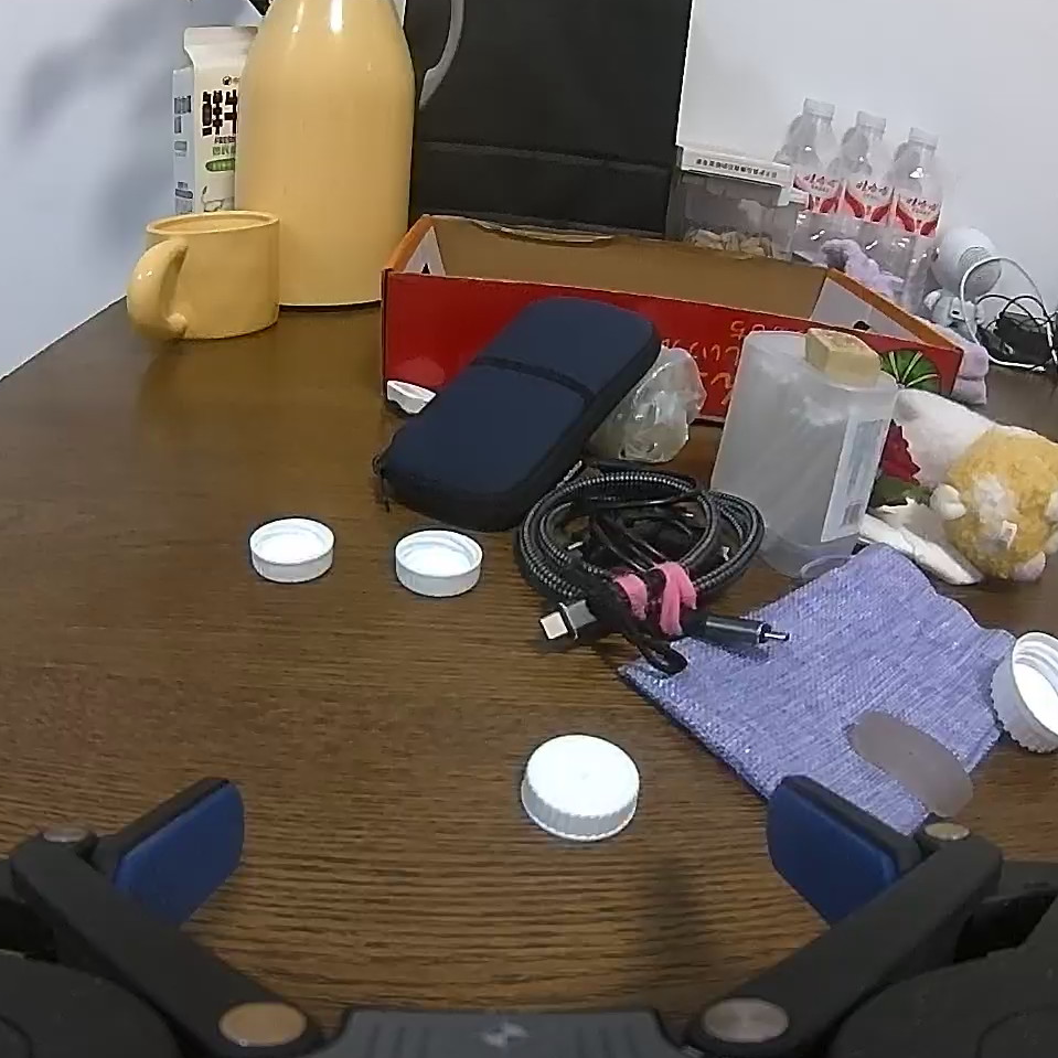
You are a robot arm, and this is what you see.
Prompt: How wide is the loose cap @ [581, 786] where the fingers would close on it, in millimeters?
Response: 29 mm

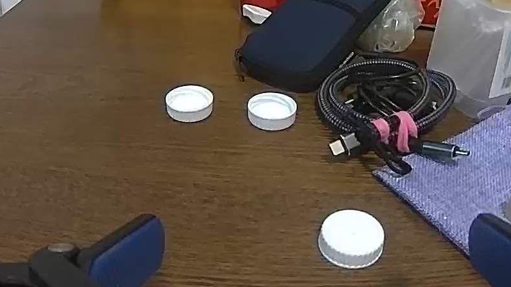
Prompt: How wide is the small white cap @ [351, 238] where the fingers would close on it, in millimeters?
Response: 30 mm

